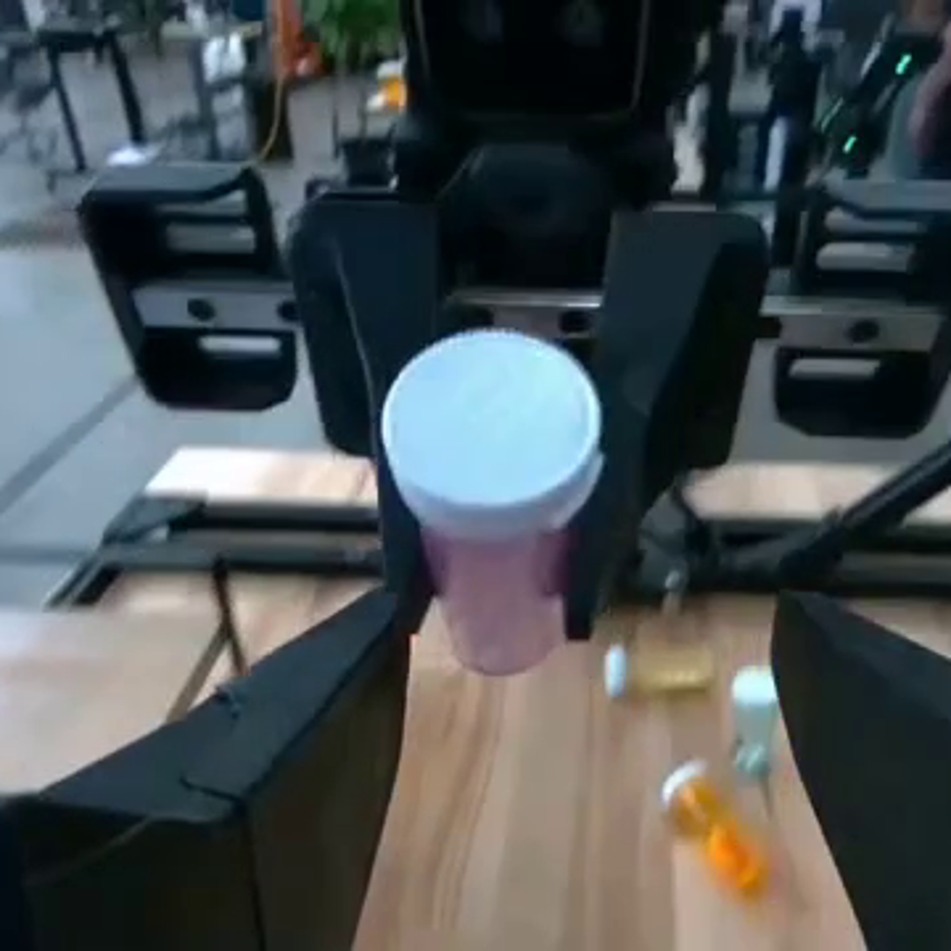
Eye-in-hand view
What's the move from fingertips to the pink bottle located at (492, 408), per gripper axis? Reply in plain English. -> 15 millimeters left, 28 millimeters up and 4 millimeters forward, gripper frame.
